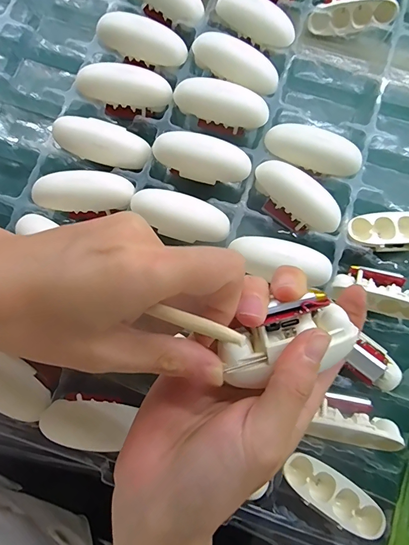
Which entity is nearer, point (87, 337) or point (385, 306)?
point (87, 337)

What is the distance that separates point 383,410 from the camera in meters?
0.230

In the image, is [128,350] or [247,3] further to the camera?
[247,3]

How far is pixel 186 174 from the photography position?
0.840 feet

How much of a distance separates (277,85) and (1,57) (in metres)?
0.223

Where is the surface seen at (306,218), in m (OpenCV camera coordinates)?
(0.071, -0.038, 0.254)

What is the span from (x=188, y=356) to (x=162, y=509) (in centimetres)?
6.3

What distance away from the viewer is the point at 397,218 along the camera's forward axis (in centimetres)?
25.3

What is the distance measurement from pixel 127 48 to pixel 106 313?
229 millimetres

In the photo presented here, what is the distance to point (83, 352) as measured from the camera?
139 mm

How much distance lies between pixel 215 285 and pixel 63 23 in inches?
12.35

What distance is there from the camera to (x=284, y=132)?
0.252 metres

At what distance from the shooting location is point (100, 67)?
0.830 ft

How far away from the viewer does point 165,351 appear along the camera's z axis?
146mm

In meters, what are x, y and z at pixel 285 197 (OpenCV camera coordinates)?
(0.056, -0.052, 0.252)

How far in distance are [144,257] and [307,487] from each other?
0.182 meters

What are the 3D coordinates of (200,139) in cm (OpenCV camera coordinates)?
(-0.2, -8.9, 24.5)

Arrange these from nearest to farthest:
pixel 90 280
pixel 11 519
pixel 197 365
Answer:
1. pixel 90 280
2. pixel 197 365
3. pixel 11 519

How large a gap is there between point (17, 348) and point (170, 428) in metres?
0.073

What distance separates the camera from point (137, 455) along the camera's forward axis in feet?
0.525

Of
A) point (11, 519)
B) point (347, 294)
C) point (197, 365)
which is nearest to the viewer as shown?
point (197, 365)

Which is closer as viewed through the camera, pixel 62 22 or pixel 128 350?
pixel 128 350

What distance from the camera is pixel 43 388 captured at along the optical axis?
230 mm
